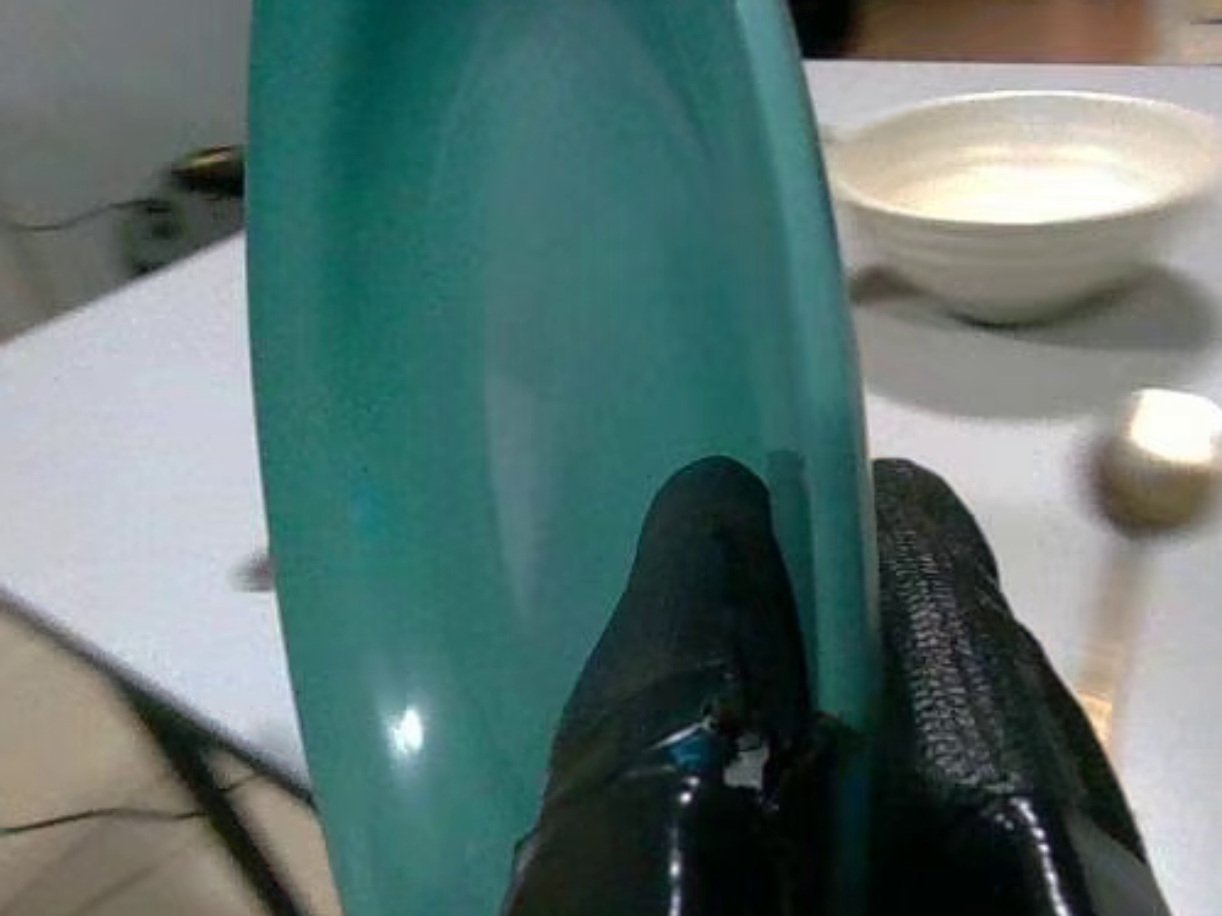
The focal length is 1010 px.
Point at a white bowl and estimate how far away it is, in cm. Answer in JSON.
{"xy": [1066, 167], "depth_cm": 41.9}
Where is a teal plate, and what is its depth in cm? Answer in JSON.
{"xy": [542, 270], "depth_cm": 14.7}
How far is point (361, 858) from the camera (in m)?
0.193
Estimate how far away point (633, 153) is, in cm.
11.7
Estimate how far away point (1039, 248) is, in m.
0.336
